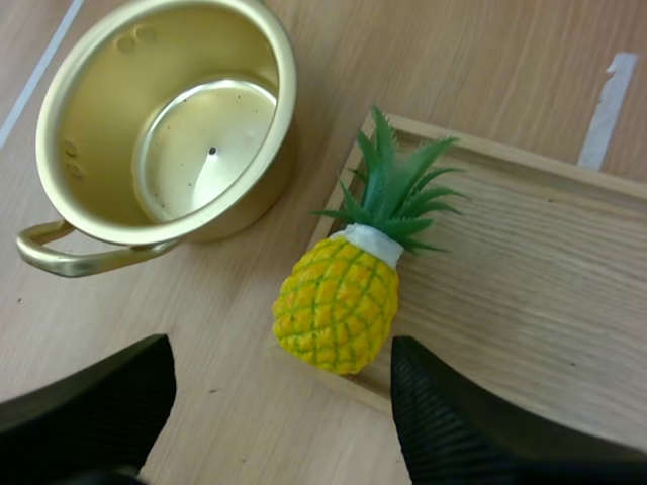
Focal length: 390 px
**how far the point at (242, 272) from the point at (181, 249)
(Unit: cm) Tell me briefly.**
About 5.1 cm.

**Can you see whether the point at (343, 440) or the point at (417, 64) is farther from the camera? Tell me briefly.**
Looks like the point at (417, 64).

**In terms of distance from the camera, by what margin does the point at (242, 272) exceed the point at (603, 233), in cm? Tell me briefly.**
Something like 5.4 cm.

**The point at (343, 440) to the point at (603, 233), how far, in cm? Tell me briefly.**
approx 18.4 cm

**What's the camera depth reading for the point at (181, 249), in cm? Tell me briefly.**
Its depth is about 27.9 cm.

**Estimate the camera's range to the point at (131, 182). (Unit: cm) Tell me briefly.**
It's 28.3 cm away.

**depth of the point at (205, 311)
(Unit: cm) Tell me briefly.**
Maybe 26.3 cm.

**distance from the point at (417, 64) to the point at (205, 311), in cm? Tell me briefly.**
About 22.3 cm apart.

